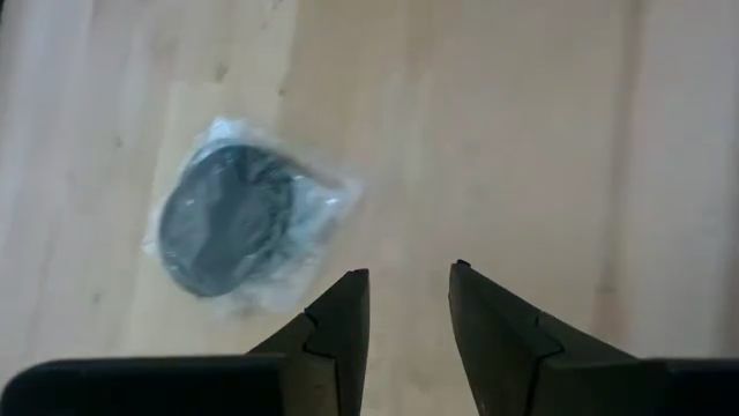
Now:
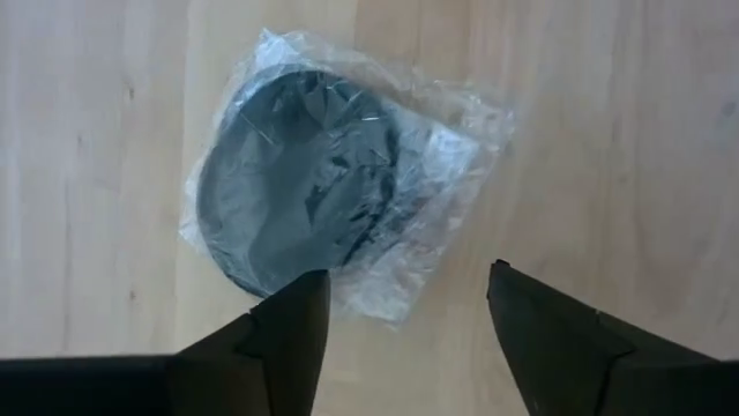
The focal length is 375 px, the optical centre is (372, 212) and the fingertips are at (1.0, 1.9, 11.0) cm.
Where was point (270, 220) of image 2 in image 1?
[209, 240]
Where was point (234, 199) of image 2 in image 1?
[186, 225]
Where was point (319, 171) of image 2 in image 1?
[244, 209]
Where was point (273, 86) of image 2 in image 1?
[217, 154]
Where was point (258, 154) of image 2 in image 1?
[205, 195]
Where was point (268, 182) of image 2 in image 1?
[210, 214]
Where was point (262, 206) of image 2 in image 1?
[205, 230]
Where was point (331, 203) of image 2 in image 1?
[249, 231]
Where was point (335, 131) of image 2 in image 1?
[254, 185]
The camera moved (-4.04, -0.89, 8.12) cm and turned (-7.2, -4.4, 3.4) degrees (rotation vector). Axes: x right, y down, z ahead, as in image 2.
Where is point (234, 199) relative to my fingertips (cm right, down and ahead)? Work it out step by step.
In image 1: (186, 225)
Lens distortion: small, but the point shifts too little to triangulate reliably
Depth by eye ~ 15.6 cm
Right of the camera = (x - centre x) * depth / focal length = (234 - 372) * 15.6 / 375 = -5.7 cm
Down from the camera = (y - centre y) * depth / focal length = (199 - 212) * 15.6 / 375 = -0.5 cm
Offset = (right, down, depth) - fingertips = (-5.7, -0.5, 15.6) - (1.0, 1.9, 11.0) = (-6.7, -2.4, 4.6) cm
If I closed now, would that point be between the fingertips? no
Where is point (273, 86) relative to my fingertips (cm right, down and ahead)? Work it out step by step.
In image 1: (217, 154)
Lens distortion: small
Corrected for the turn = (217, 154) rotated by (7.2, 4.4, -3.4) degrees = (242, 116)
Shift in x = 242 - 273 = -31 px
Pixels from centre = 242 - 372 = -130 px
Depth = (focal length * move right - pixels from centre * move ahead) / shift = (375 * (-4.04) - (-130) * 8.12) / (-31) = (-1515 - (-1055.6)) / (-31) = -459.4 / (-31) = 14.8 cm
Right of the camera = (x - centre x) * depth / focal length = (273 - 372) * 14.8 / 375 = -3.9 cm
Down from the camera = (y - centre y) * depth / focal length = (86 - 212) * 14.8 / 375 = -5.0 cm
Offset = (right, down, depth) - fingertips = (-3.9, -5.0, 14.8) - (1.0, 1.9, 11.0) = (-4.9, -6.9, 3.8) cm
If I closed now, would that point be between the fingertips? no
